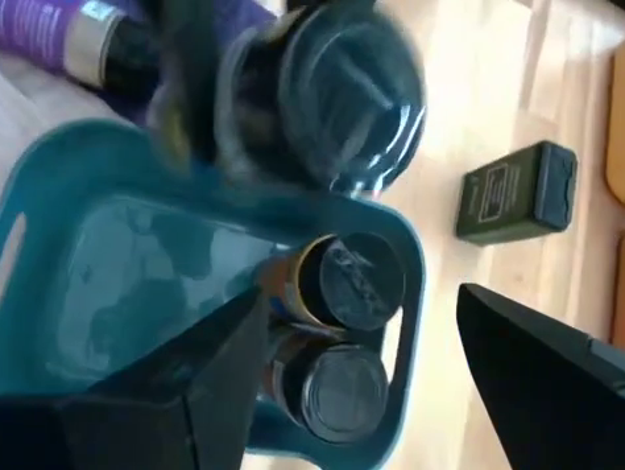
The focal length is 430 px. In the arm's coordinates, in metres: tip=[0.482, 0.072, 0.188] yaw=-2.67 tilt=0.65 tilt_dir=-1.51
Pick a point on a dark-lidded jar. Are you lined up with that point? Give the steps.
Dark-lidded jar: pixel (326, 384)
Spot straight below the gripper: (254, 329)
Error right in the image: about 0.016 m
Error up in the image: about -0.025 m
Image right, in the arm's axes = (cos(yaw), sin(yaw)) = (cos(-2.67), sin(-2.67)) = (-0.891, -0.454)
Image up, in the arm's axes = (-sin(yaw), cos(yaw)) = (0.454, -0.891)
Move = error right * image right + error up * image up = 0.016 * (-0.891, -0.454) + (-0.025) * (0.454, -0.891) = (-0.026, 0.015) m
New position = tip + move = (0.482, 0.072) + (-0.026, 0.015) = (0.456, 0.087) m
Length of the move = sqrt((-0.026)^2 + 0.015^2) = 0.030 m
Lined up (within 0.02 m)? 0.030 >= 0.02, so no
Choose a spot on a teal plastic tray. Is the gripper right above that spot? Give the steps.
Teal plastic tray: pixel (148, 242)
Spot straight below the gripper: (254, 329)
Error right in the image: about -0.069 m
Error up in the image: about 0.051 m
Image right, in the arm's axes = (cos(yaw), sin(yaw)) = (cos(-2.67), sin(-2.67)) = (-0.891, -0.454)
Image up, in the arm's axes = (-sin(yaw), cos(yaw)) = (0.454, -0.891)
Move = error right * image right + error up * image up = -0.069 * (-0.891, -0.454) + 0.051 * (0.454, -0.891) = (0.085, -0.014) m
New position = tip + move = (0.482, 0.072) + (0.085, -0.014) = (0.567, 0.058) m
Length of the move = sqrt(0.085^2 + (-0.014)^2) = 0.086 m
Lined up (within 0.02 m)? 0.086 >= 0.02, so no
